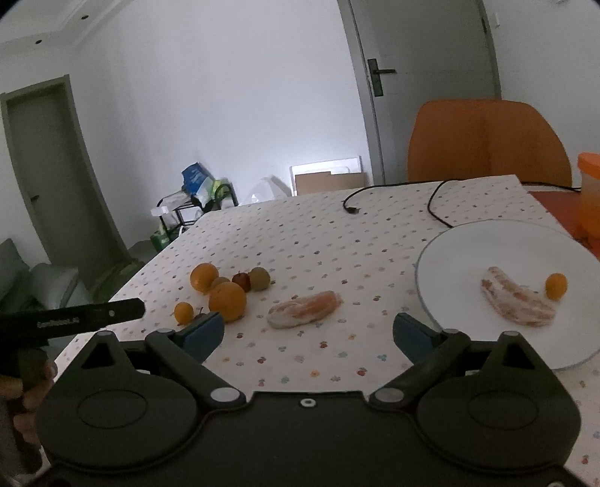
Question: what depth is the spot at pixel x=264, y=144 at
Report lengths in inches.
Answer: 68.5 inches

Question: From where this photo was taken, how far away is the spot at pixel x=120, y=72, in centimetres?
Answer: 158.0 centimetres

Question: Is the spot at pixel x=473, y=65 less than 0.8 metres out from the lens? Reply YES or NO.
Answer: NO

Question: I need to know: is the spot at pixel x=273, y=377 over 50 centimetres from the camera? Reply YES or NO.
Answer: NO

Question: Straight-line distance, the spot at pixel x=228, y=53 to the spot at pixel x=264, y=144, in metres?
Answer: 0.696 metres

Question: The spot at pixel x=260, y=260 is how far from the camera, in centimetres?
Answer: 38.5 centimetres

